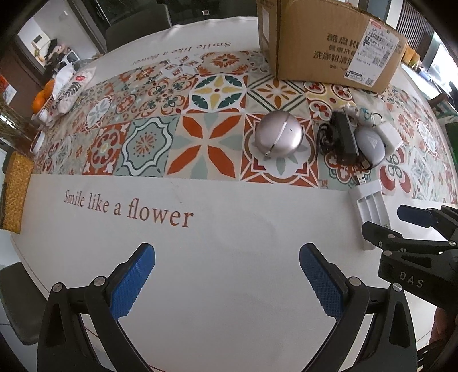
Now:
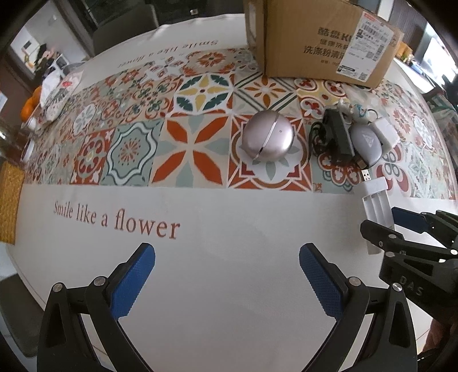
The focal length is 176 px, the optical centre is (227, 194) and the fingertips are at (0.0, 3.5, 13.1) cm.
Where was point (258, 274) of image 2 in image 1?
[266, 264]
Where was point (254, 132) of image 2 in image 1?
[265, 130]
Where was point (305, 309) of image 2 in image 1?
[310, 301]
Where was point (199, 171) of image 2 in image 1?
[213, 164]
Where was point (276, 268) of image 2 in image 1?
[284, 259]
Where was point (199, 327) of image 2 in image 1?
[205, 316]
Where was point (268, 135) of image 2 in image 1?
[279, 133]
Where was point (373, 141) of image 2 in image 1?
[377, 143]
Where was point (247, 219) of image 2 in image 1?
[257, 211]
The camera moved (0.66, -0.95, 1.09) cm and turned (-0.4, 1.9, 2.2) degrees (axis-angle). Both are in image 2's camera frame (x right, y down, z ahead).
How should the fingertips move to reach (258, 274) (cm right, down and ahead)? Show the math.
In image 1: (266, 264)
Lens distortion: too large to triangulate
Estimated depth ≈ 15.4 cm
Right of the camera ≈ 3.0 cm
Down from the camera ≈ 7.6 cm
Offset = (right, down, depth) - fingertips = (3.0, 7.6, 15.4) - (0.0, 3.5, 13.1) = (3.0, 4.1, 2.3) cm
Between the fingers? no
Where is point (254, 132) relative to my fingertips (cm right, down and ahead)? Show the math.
In image 1: (265, 130)
Lens distortion: small
Without the rotation = (265, 130) rotated by (0.4, -1.9, -2.2) degrees = (257, 128)
Parallax in y = 128 - 132 = -4 px, too small to triangulate
Estimated depth ≈ 16.3 cm
Right of the camera ≈ 2.6 cm
Down from the camera ≈ -6.1 cm
Offset = (right, down, depth) - fingertips = (2.6, -6.1, 16.3) - (0.0, 3.5, 13.1) = (2.6, -9.6, 3.2) cm
Between the fingers? no
